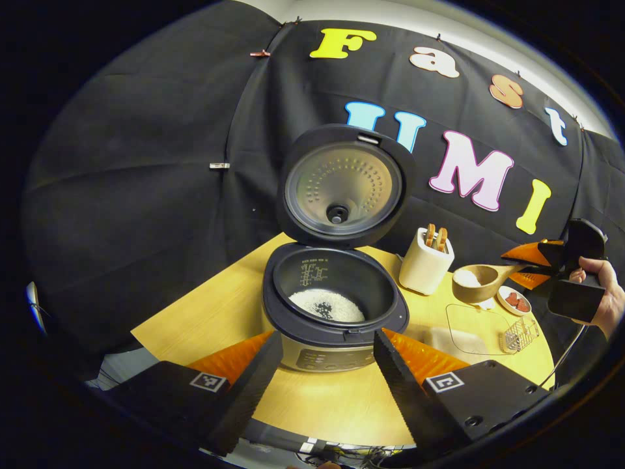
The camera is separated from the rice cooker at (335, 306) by 381 mm.
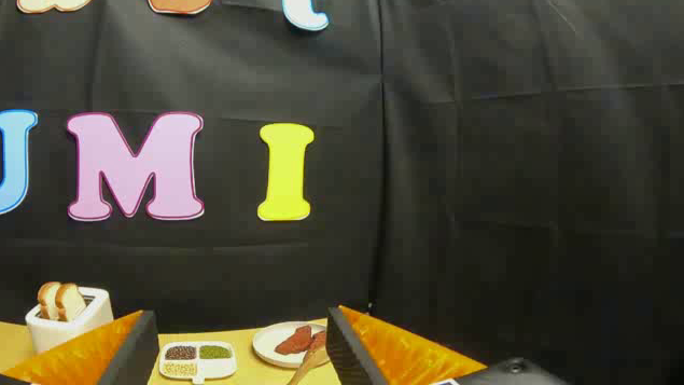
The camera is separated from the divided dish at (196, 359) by 603 mm.
